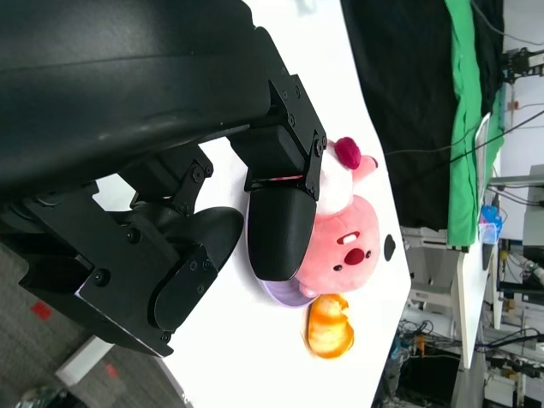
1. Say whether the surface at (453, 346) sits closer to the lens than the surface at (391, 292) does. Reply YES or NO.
NO
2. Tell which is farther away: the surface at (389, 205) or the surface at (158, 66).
the surface at (389, 205)
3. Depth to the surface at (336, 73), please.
approx. 20.5 inches
